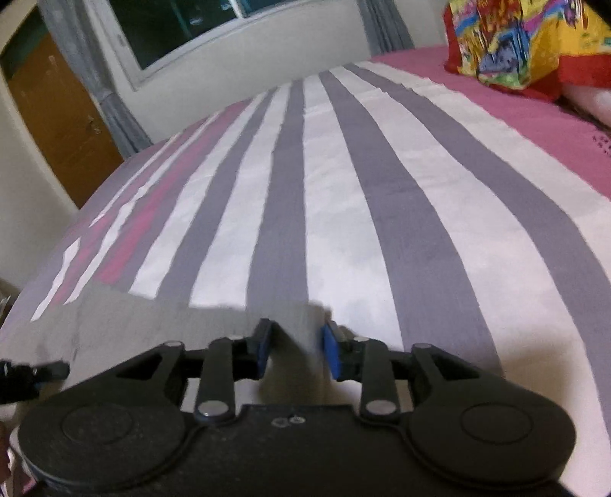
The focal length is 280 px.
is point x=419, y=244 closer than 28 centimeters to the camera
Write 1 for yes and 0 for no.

1

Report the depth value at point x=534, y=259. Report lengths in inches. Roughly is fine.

5 inches

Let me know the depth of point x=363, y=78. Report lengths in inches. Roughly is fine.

25 inches

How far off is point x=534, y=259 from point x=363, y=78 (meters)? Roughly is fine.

0.70 meters

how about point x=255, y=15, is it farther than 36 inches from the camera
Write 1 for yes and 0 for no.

1

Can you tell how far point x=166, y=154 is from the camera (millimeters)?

817 millimeters

